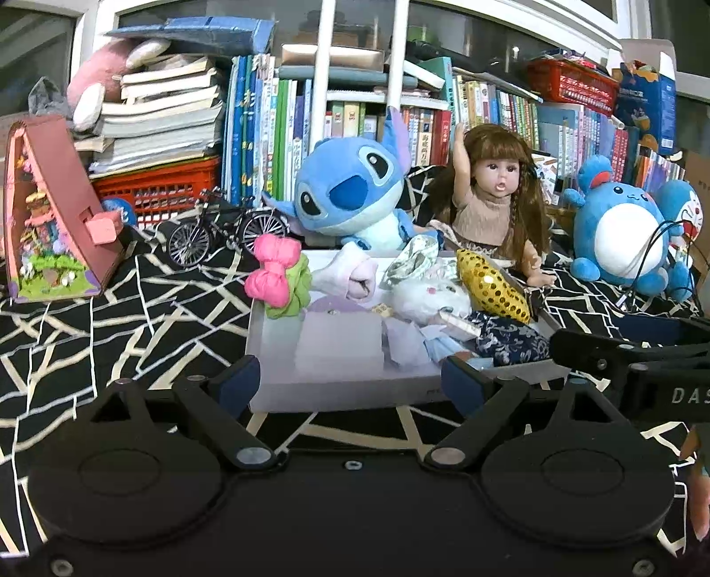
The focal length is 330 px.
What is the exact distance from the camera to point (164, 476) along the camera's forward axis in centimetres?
4.6

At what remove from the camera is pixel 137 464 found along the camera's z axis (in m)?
0.05

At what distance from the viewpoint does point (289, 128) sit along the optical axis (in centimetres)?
46.5

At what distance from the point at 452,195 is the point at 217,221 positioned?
35.8cm

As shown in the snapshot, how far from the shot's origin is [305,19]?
0.56m

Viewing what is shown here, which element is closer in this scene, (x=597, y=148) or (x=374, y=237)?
(x=374, y=237)

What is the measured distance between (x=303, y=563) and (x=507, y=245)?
50.7 cm

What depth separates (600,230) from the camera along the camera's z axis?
0.44m

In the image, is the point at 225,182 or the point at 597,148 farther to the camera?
the point at 597,148

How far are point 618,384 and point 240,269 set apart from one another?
42.8 centimetres

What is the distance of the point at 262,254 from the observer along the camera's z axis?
0.989ft

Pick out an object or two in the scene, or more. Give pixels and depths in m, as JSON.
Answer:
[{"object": "white tray", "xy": [337, 395], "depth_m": 0.228}]

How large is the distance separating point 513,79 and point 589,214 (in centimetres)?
31.2

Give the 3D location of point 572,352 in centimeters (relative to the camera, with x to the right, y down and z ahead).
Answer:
(11.1, 3.6, 13.8)

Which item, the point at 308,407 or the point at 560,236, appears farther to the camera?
the point at 560,236

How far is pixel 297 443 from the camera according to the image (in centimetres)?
21.0

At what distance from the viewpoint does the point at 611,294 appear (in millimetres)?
431

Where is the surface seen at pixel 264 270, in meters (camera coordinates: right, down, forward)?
(-0.082, -0.009, 0.298)
